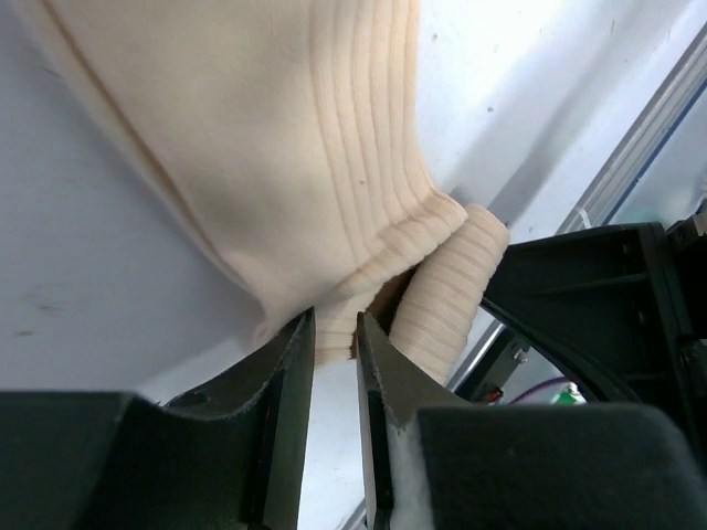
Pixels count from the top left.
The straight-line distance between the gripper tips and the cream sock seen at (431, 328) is 4.9cm.
